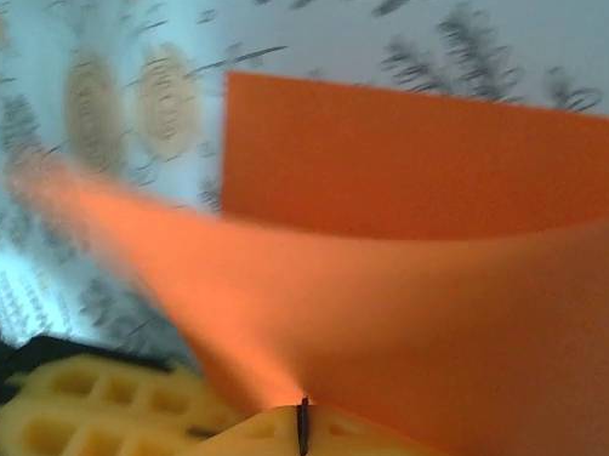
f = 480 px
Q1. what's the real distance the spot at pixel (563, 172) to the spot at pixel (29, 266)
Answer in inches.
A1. 8.7 in or so.

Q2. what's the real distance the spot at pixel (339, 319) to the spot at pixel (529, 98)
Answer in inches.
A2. 1.7 in or so.

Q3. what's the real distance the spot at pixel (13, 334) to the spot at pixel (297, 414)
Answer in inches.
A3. 9.1 in or so.

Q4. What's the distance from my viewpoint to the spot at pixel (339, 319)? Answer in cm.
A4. That's 7.9 cm.

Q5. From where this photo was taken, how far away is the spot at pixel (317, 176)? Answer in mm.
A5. Looks like 96 mm.

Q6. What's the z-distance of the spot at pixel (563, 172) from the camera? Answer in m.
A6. The spot at pixel (563, 172) sits about 0.067 m away.

